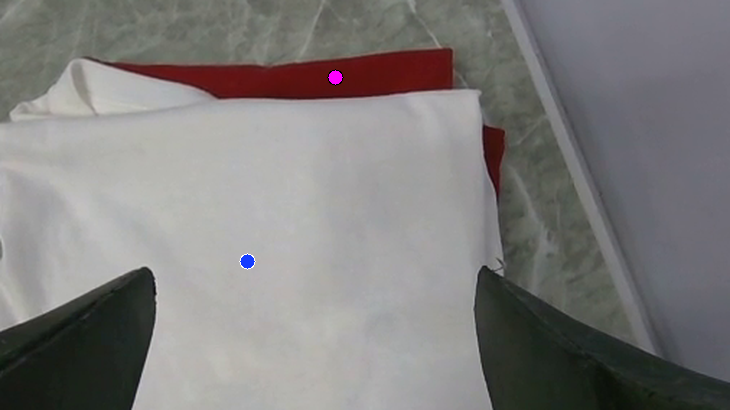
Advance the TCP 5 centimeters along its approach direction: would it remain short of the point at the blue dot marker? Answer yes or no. yes
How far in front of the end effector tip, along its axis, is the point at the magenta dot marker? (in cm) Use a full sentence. Along where the gripper points, the separation between its tips and the point at the magenta dot marker is 21.1 centimeters.
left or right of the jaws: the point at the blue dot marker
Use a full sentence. Horizontally, the point at the blue dot marker is offset from the gripper to the left.
